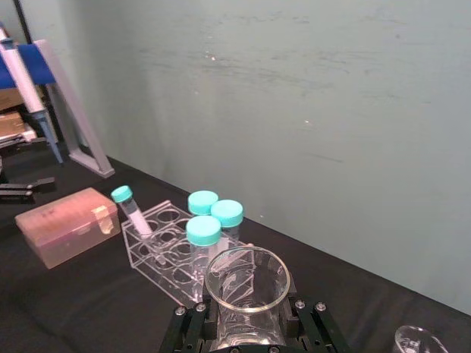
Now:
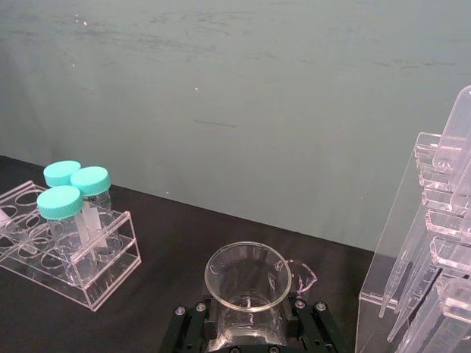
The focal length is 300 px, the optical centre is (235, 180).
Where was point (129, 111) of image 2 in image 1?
[239, 137]
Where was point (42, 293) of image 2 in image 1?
[168, 302]
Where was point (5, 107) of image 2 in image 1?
[136, 124]
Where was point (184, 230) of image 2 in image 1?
[294, 266]
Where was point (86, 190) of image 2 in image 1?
[225, 223]
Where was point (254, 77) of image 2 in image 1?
[370, 116]
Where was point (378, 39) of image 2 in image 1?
out of view
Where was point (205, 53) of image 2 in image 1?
[321, 89]
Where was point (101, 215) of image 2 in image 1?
[229, 244]
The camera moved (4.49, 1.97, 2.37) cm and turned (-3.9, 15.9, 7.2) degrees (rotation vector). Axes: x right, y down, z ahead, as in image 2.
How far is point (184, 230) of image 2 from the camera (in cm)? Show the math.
Match in image 1: (294, 266)
Lens distortion: small
With the camera's turn undone = (294, 266) rotated by (3.9, -15.9, -7.2) degrees = (219, 240)
Disparity in x = 219 - 184 = 35 px
Pixels from centre = 219 - 235 = -16 px
Depth = (focal length * move right - pixels from centre * move ahead) / disparity = (300 * 4.49 - (-16) * 2.37) / 35 = (1347 - (-37.92)) / 35 = 1384.92 / 35 = 39.6 cm
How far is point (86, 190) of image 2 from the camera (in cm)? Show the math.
Match in image 1: (225, 223)
Lens distortion: small
With the camera's turn undone = (225, 223) rotated by (3.9, -15.9, -7.2) degrees = (144, 210)
Disparity in x = 144 - 86 = 58 px
Pixels from centre = 144 - 235 = -91 px
Depth = (focal length * move right - pixels from centre * move ahead) / disparity = (300 * 4.49 - (-91) * 2.37) / 58 = (1347 - (-215.67)) / 58 = 1562.67 / 58 = 26.9 cm
